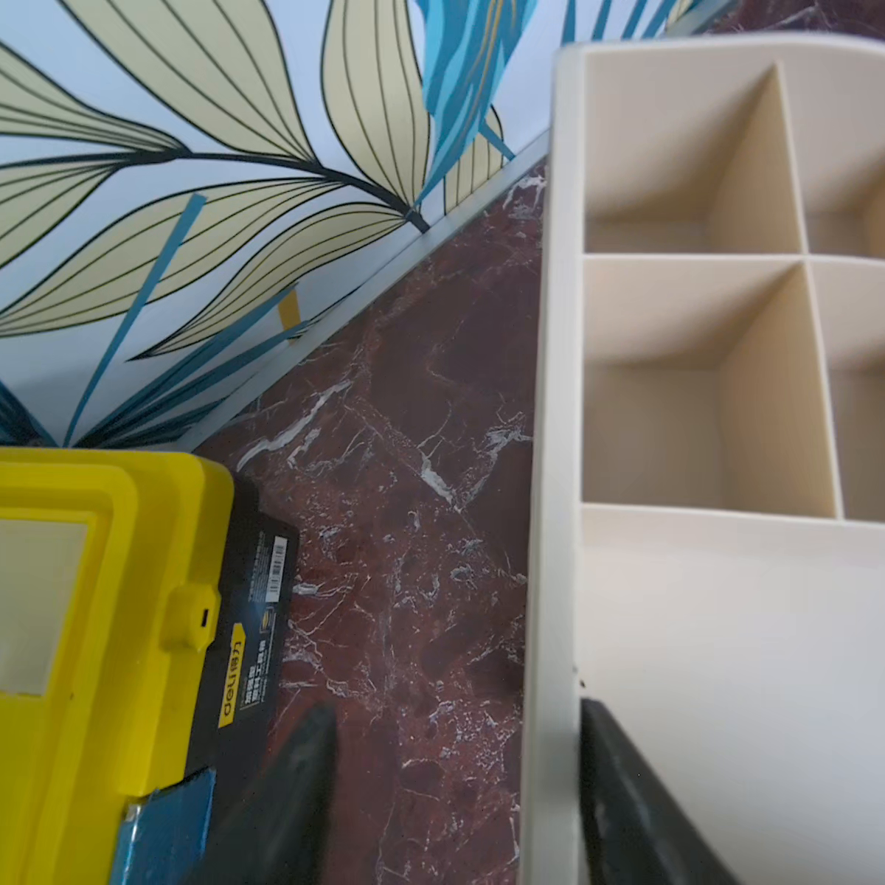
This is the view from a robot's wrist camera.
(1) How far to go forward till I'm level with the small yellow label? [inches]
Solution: roughly 6.3 inches
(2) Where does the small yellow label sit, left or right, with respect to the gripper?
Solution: left
